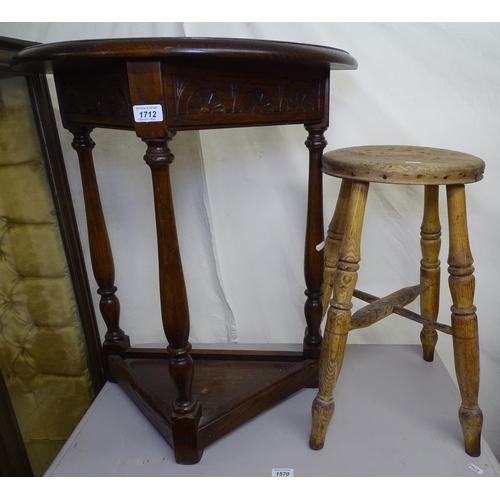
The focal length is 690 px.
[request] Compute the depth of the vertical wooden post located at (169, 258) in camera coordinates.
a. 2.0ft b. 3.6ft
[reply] b. 3.6ft
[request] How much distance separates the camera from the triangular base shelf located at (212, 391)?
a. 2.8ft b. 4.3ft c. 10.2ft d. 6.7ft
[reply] b. 4.3ft
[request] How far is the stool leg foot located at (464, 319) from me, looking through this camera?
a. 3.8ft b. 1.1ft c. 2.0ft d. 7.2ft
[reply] a. 3.8ft
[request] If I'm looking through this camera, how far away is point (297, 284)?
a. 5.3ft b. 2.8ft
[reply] a. 5.3ft
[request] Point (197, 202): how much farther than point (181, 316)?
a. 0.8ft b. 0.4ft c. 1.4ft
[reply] c. 1.4ft
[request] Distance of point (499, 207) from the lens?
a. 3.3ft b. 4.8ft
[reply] b. 4.8ft
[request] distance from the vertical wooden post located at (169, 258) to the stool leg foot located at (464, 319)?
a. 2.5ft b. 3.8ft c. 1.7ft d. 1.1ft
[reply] c. 1.7ft
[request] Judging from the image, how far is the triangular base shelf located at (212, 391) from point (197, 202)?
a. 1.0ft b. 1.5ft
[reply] b. 1.5ft
